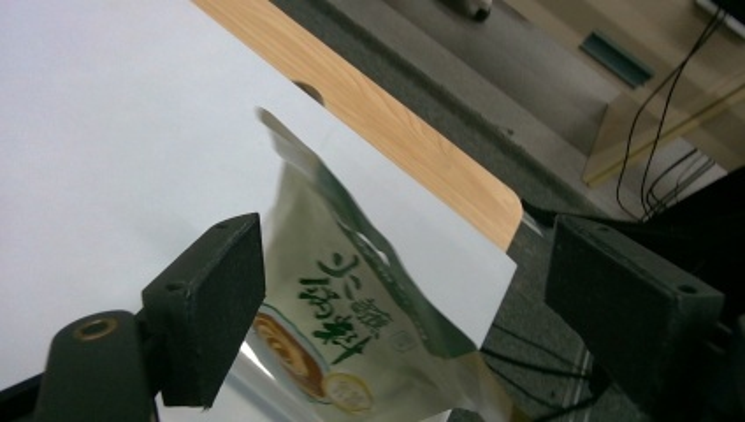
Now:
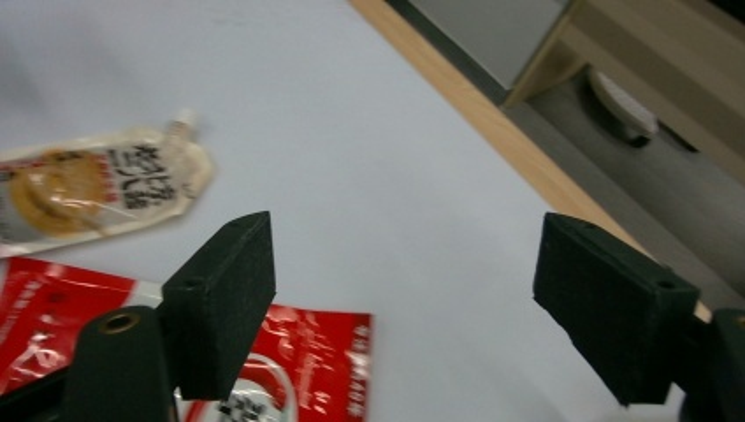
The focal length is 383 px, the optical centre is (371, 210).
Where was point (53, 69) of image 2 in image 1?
out of view
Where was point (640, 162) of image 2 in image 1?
[482, 35]
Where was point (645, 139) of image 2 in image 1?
[485, 12]
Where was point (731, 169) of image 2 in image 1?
[542, 24]
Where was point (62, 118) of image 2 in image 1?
out of view
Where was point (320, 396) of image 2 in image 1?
out of view
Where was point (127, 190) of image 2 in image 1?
out of view
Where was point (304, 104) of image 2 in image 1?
out of view
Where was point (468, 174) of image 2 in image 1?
[141, 28]
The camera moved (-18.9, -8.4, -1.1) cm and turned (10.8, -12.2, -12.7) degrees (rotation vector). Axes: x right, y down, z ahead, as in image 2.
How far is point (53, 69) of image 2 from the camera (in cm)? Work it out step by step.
In image 1: out of view, so can't triangulate
Depth ≈ 32.8 cm
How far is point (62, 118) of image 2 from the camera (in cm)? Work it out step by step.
In image 1: out of view, so can't triangulate
Depth ≈ 30.4 cm
